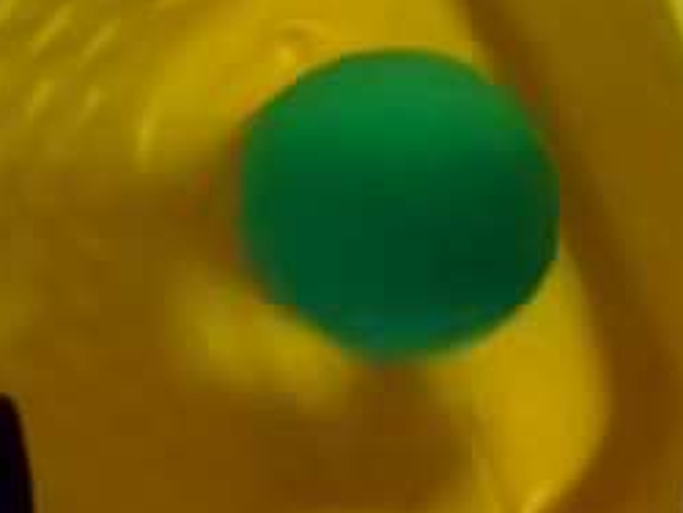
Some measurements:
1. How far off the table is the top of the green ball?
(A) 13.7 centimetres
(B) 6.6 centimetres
(B)
